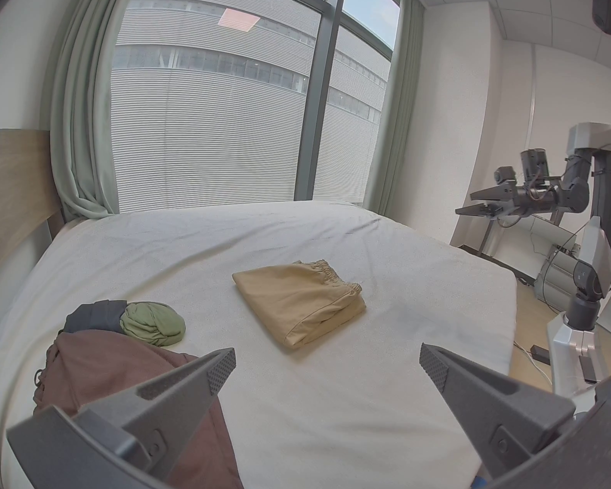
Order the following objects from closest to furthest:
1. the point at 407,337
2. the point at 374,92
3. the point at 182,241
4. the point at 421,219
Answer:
the point at 407,337
the point at 182,241
the point at 374,92
the point at 421,219

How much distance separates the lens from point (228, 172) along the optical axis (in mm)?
1263

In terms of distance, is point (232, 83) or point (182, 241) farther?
point (232, 83)

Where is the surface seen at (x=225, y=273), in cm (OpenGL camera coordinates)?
(-22.3, -7.8, -53.5)

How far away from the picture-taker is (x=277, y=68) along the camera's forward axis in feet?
3.719

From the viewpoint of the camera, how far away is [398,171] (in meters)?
1.902

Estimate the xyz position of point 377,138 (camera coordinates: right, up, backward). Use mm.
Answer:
(674, 1020, -1702)

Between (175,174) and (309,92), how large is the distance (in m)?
1.122

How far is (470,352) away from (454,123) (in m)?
2.056

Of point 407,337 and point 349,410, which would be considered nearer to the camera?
point 349,410

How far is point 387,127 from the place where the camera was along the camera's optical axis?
1627 millimetres

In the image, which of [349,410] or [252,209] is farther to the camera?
[252,209]

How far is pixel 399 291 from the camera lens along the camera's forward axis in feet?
1.795

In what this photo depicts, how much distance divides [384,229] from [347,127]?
1041mm

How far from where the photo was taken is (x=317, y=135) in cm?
140.3

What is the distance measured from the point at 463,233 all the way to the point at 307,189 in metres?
1.832

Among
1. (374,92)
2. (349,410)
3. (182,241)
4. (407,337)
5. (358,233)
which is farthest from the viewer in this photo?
(374,92)

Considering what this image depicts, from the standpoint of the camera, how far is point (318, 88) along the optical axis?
126.6 centimetres

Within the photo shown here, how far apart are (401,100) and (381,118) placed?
31.6 centimetres

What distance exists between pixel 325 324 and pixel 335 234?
1.887 ft

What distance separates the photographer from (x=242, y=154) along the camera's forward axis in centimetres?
126.9

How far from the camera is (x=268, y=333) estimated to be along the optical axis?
1.235ft

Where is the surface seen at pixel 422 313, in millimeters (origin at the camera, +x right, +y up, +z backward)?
(309, -185, -461)
